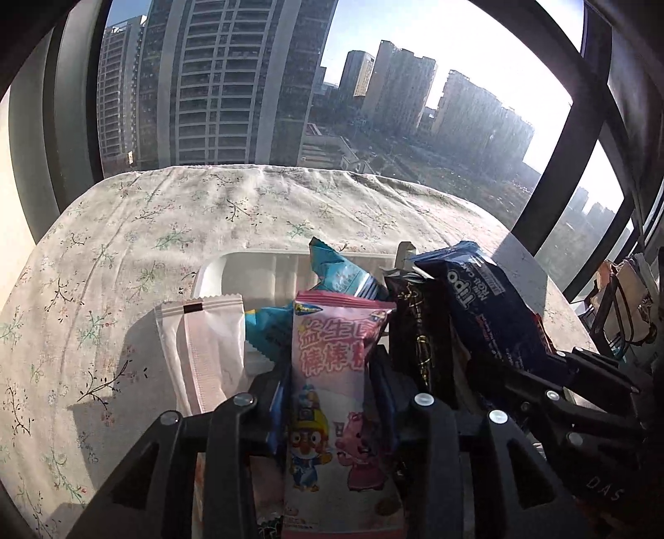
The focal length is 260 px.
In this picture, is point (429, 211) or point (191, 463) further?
point (429, 211)

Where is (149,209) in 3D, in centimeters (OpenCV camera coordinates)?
(-21.2, -9.1, 22.9)

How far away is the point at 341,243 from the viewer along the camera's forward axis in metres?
0.249

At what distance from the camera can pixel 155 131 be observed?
29.1 cm

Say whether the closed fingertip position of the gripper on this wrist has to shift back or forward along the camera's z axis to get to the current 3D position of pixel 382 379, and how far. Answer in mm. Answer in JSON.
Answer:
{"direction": "back", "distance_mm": 40}

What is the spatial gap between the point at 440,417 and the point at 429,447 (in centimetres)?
1.3

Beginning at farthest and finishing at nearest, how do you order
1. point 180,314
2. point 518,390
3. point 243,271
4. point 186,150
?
point 186,150 > point 243,271 > point 180,314 > point 518,390

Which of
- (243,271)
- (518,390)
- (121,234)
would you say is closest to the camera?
(518,390)

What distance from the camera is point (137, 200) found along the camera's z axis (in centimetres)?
23.7

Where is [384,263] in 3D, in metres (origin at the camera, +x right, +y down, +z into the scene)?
(0.040, -0.019, 0.196)

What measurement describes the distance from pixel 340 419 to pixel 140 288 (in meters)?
0.176

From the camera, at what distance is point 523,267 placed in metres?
0.329

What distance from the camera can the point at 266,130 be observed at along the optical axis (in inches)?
13.89

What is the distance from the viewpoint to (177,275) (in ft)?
0.578

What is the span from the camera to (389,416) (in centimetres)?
7.4

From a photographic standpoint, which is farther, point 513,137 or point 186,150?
point 513,137

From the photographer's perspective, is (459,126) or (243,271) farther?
(459,126)

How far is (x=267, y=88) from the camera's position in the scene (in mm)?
300

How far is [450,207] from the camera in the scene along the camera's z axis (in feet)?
1.347

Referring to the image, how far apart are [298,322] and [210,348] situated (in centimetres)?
4.4

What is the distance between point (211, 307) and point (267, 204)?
7.42 inches

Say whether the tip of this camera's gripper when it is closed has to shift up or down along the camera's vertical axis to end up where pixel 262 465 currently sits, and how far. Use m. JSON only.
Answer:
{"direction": "down", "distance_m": 0.028}

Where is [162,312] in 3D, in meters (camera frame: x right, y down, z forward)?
(-0.087, 0.013, 0.110)

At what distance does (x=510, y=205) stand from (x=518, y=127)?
0.232 meters

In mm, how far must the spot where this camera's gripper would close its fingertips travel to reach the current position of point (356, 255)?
87

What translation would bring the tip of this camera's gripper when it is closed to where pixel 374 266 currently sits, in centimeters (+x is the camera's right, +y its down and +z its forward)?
(3.3, -5.2, 6.4)

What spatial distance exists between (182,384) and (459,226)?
0.405 metres
